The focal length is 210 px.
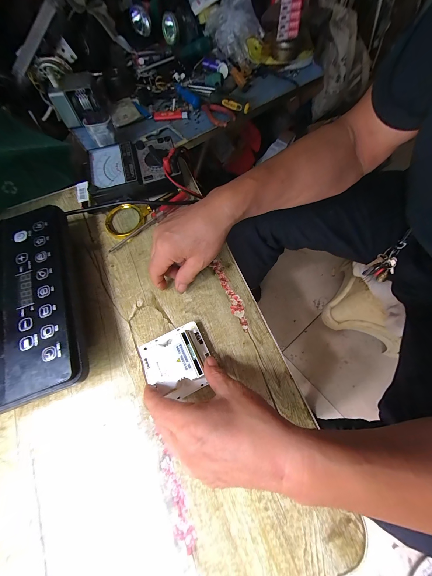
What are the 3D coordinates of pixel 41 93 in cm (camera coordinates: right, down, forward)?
(-42.0, -46.8, 51.8)

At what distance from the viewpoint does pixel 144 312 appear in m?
0.335

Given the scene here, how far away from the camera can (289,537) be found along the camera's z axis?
0.775 ft

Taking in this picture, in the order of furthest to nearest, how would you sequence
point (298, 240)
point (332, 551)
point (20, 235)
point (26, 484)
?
point (298, 240), point (20, 235), point (26, 484), point (332, 551)

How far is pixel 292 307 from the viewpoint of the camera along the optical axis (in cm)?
81.6

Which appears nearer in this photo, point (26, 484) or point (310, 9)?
point (26, 484)

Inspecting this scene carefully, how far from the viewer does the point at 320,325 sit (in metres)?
0.784

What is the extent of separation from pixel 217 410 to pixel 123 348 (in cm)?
18.7

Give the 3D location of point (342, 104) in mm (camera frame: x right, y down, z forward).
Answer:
(490, -711, 831)

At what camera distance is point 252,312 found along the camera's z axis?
327 millimetres

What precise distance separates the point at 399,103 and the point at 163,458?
19.83 inches

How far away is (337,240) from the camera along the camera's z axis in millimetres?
410

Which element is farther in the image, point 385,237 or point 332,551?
point 385,237

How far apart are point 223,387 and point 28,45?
0.945 metres

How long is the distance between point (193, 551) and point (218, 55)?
0.974 meters

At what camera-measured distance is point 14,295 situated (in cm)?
28.6

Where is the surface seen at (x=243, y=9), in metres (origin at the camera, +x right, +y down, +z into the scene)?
(0.066, -0.673, 0.519)

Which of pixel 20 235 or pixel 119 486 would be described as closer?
pixel 119 486

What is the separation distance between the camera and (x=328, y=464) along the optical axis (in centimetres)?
15.9

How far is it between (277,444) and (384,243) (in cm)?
43.2

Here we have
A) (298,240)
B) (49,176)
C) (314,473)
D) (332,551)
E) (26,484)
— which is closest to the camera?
(314,473)

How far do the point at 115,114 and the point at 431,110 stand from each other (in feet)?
1.985

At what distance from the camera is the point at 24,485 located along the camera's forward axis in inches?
10.46
